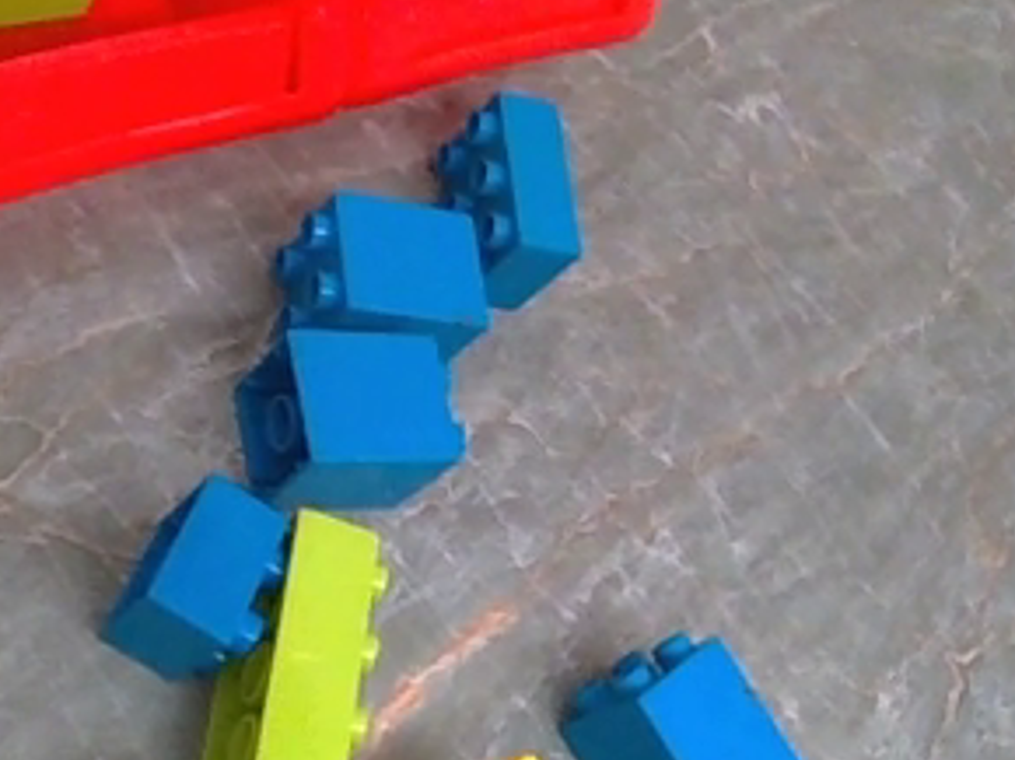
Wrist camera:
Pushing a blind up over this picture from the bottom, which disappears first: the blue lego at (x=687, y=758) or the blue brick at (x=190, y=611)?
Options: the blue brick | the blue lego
the blue lego
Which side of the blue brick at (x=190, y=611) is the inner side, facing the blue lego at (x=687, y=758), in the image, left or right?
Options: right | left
right
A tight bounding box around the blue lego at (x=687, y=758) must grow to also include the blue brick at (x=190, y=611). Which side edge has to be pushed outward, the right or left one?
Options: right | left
left
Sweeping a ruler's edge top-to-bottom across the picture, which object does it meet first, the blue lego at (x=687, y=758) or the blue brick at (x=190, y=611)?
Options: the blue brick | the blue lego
the blue brick
